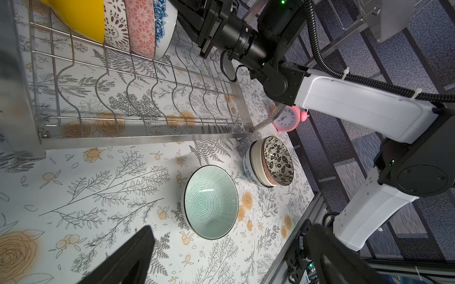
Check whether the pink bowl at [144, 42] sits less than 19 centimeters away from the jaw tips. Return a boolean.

False

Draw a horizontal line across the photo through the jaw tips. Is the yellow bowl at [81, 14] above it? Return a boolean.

True

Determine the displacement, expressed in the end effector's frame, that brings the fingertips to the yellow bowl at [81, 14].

Left by 18.6 centimeters; up by 13.1 centimeters; forward by 18.4 centimeters

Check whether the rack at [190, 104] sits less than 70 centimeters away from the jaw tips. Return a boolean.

True

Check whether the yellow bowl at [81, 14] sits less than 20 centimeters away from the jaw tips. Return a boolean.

False

